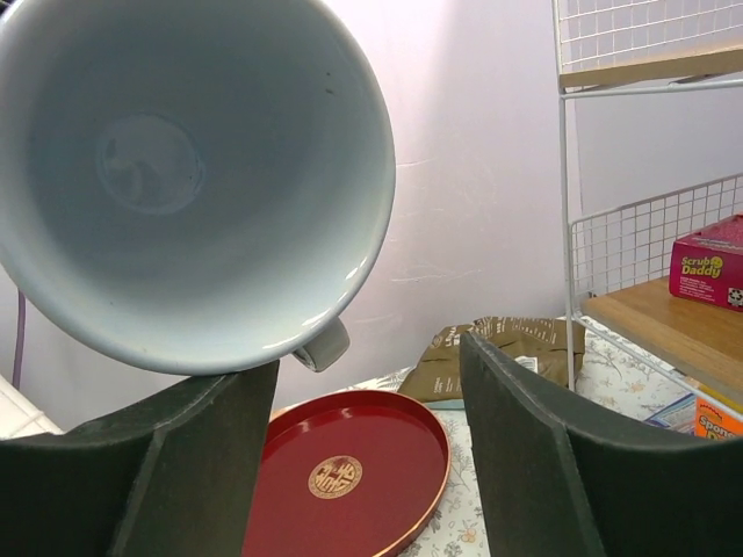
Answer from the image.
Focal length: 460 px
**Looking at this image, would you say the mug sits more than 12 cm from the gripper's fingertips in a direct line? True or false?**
False.

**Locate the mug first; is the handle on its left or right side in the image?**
right

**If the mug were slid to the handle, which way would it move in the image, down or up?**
down

